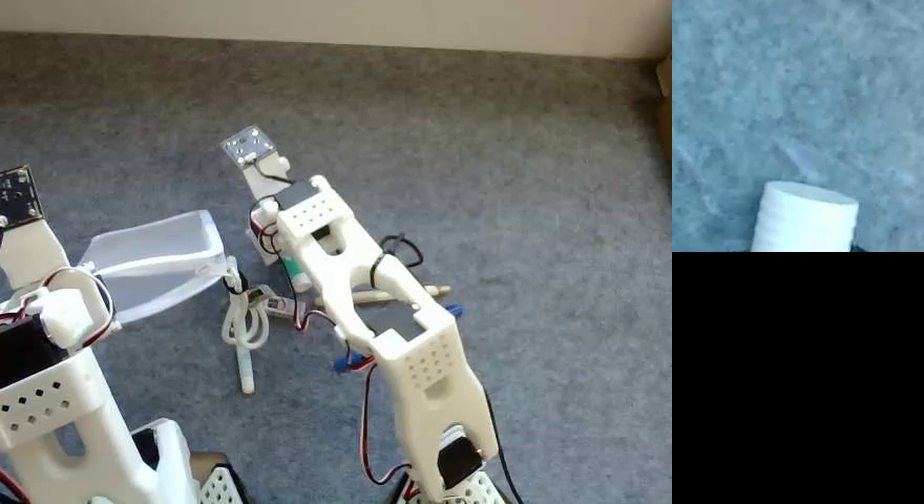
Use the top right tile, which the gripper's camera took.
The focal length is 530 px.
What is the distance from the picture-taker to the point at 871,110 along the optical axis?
0.394 feet

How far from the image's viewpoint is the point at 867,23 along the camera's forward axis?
11.9 centimetres

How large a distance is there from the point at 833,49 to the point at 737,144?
0.099ft

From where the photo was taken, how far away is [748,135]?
11.9cm

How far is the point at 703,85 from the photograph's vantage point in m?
0.119

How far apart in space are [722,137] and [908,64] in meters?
0.044

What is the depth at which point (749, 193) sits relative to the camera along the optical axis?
120 mm

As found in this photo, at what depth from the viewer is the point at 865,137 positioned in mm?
120

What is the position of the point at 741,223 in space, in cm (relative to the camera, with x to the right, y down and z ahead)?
(-1.3, 2.2, 12.0)

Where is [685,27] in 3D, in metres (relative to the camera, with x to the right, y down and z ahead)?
(-0.025, -0.021, 0.118)

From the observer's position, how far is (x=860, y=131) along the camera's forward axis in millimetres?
120

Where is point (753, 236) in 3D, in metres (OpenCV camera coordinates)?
(-0.010, 0.025, 0.120)

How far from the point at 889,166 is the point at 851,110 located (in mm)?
15

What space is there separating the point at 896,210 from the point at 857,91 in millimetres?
28

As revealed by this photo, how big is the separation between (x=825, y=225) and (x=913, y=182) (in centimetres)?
2.8

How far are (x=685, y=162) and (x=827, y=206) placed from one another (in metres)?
0.036

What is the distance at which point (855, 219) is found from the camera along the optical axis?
0.397ft

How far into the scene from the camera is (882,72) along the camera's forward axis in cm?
12.0
